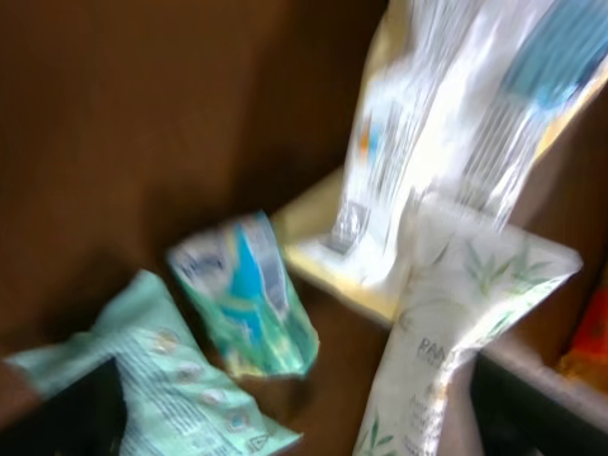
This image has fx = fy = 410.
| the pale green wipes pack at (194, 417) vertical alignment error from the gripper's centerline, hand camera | Down by 10 cm. |
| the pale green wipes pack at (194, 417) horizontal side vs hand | Left. |
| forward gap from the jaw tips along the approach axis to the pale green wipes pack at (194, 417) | 7 cm. |
